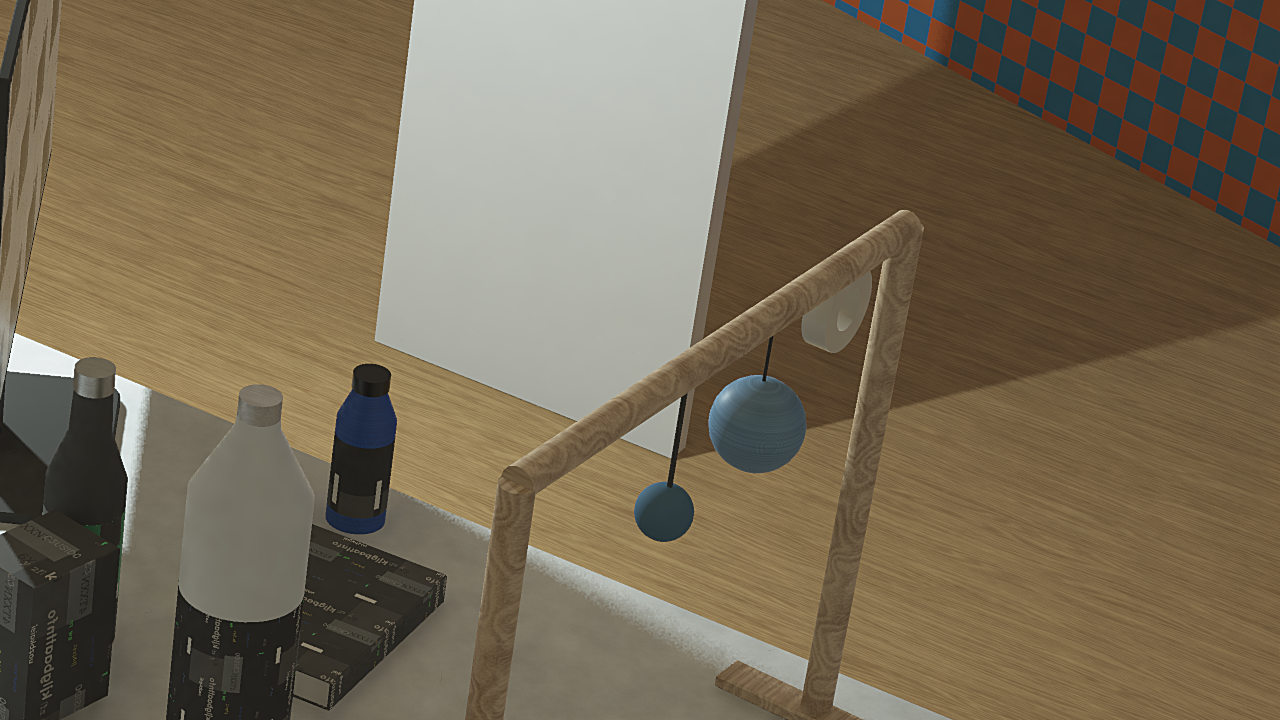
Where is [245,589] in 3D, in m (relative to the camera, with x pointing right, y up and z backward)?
(-0.271, -0.158, -2.737)

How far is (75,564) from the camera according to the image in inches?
111.46

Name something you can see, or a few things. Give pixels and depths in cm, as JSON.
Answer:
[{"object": "ball", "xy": [664, 512], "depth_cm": 261.8}]

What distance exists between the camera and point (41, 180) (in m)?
3.247

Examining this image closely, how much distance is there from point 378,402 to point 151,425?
0.246 meters

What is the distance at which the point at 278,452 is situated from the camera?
2.719 meters

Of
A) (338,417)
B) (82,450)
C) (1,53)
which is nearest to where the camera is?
(82,450)

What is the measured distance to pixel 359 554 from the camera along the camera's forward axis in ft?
10.128

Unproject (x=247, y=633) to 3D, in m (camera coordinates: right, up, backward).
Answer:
(-0.271, -0.189, -2.756)

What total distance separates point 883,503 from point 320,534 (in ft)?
5.492

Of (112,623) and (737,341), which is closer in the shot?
(737,341)

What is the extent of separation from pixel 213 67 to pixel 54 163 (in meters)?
0.381

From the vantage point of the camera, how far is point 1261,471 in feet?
16.000

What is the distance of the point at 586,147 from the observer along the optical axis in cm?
459.4

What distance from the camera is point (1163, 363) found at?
508.5 cm

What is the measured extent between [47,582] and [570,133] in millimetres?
1869

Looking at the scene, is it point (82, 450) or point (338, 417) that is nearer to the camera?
point (82, 450)

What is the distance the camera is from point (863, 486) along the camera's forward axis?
9.513 feet
